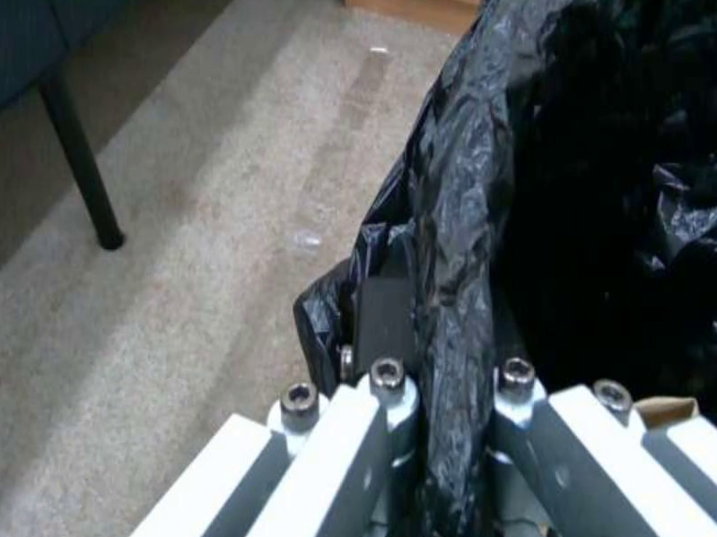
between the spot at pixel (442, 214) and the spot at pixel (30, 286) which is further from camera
The spot at pixel (30, 286).
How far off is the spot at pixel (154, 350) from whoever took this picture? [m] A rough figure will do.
About 0.48 m.
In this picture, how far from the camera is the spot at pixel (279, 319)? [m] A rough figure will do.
About 0.50 m.
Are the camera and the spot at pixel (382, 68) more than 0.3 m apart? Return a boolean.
True
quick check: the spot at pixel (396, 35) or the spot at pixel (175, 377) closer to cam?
The spot at pixel (175, 377).
